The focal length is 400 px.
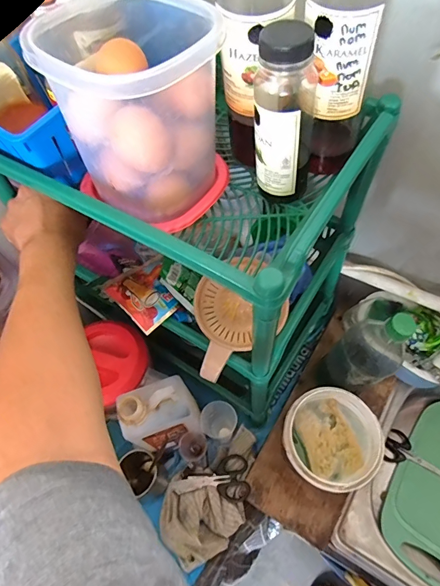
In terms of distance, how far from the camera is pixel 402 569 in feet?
1.969

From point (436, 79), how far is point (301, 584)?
1383 mm

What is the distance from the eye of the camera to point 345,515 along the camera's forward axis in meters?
0.626

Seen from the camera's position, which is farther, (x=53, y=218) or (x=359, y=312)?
(x=359, y=312)

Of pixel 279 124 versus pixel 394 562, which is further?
pixel 394 562

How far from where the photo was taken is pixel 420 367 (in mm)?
657

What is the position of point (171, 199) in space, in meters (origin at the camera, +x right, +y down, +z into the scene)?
(-0.046, -0.089, 0.380)

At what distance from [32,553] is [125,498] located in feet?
0.200

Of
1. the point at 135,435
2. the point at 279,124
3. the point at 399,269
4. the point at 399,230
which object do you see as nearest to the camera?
the point at 279,124

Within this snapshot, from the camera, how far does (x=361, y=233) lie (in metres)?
0.633

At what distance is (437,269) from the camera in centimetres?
61.1

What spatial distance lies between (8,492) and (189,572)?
1.533ft

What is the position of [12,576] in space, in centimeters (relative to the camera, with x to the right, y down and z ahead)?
(-10.0, 13.8, 19.5)

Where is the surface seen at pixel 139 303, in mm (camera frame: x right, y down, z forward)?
(-99, 12, 489)

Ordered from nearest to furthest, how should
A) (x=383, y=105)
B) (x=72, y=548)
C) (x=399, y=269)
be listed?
(x=72, y=548), (x=383, y=105), (x=399, y=269)

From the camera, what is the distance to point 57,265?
0.401m

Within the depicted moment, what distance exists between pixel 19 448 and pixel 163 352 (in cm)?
41.8

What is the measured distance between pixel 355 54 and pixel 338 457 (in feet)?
1.640

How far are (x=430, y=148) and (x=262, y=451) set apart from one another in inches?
19.88

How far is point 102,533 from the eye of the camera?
21.0 cm

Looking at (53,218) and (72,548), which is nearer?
(72,548)

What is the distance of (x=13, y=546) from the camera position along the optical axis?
0.690ft

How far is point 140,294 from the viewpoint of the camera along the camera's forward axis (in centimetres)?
49.9
